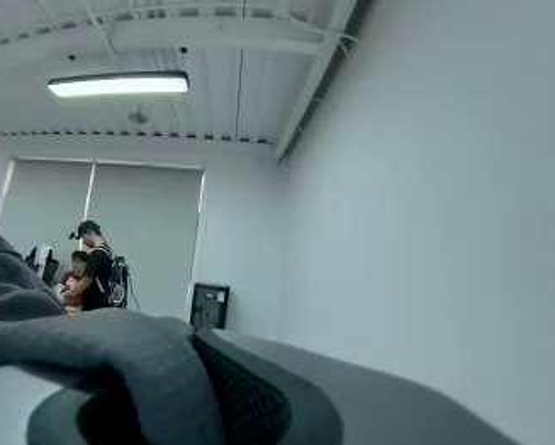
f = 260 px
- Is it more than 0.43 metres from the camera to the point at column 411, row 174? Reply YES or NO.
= YES
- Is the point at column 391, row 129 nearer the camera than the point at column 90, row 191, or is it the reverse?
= point at column 391, row 129
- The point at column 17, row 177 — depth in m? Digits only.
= 2.70
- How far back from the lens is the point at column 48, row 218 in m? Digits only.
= 2.77
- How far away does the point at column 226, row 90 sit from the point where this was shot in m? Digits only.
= 2.28
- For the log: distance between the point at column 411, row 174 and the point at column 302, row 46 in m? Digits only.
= 1.11
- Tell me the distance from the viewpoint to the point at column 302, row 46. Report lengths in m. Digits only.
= 1.52
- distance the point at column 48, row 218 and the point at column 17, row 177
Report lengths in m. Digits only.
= 1.06
